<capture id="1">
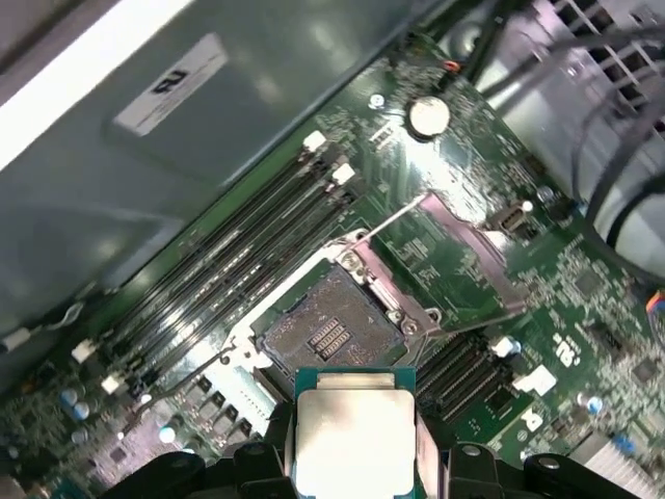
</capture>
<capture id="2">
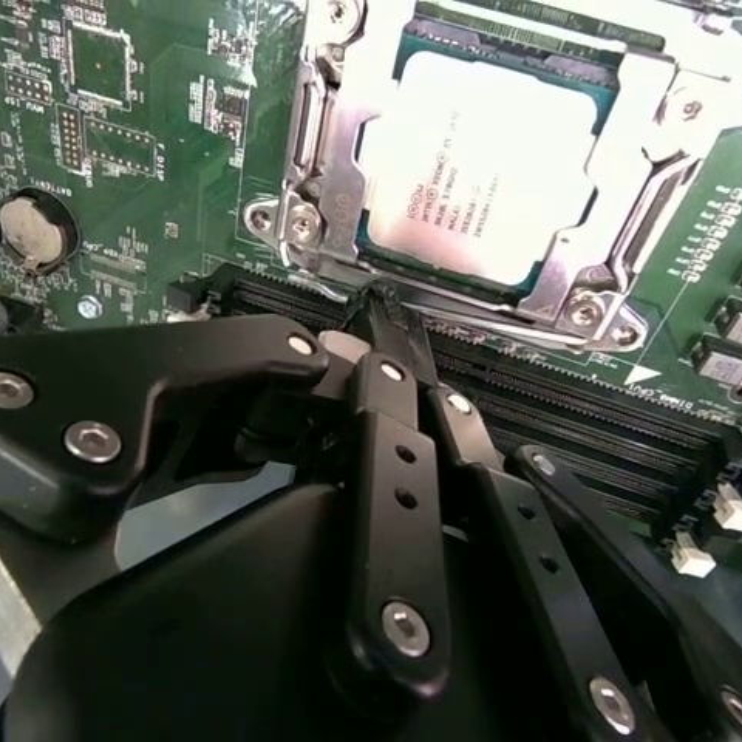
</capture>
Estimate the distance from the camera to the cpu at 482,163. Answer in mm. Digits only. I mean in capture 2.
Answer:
127
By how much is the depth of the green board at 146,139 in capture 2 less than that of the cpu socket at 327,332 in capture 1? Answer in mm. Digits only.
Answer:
58
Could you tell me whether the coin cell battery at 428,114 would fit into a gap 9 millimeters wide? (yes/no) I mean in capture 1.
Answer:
no
